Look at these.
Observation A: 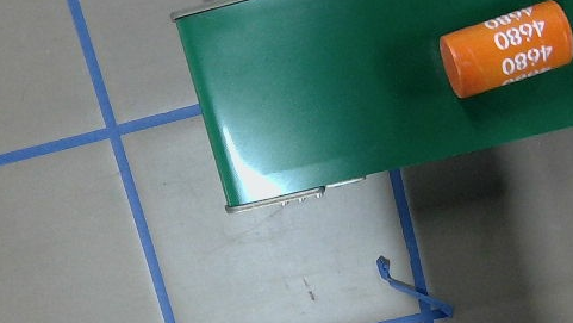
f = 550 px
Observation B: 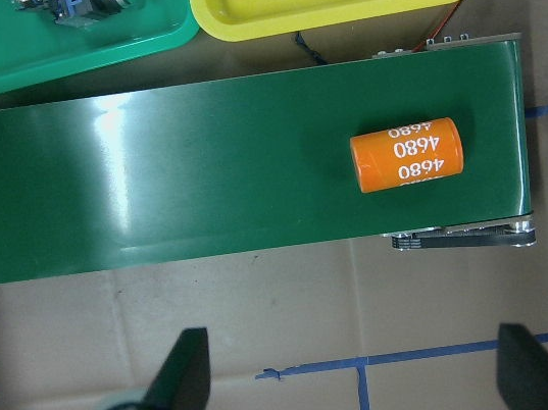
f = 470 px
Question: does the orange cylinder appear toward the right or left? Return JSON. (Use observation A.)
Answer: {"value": "right"}

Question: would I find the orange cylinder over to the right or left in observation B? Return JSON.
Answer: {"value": "right"}

